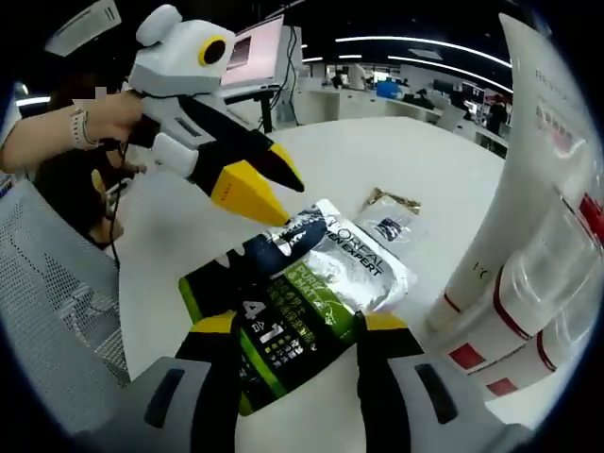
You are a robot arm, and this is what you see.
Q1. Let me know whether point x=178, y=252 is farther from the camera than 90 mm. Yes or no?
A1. Yes

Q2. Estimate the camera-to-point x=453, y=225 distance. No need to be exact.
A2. Approx. 186 mm

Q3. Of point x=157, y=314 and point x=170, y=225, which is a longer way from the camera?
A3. Point x=170, y=225

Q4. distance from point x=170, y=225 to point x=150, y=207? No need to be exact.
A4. Approx. 86 mm

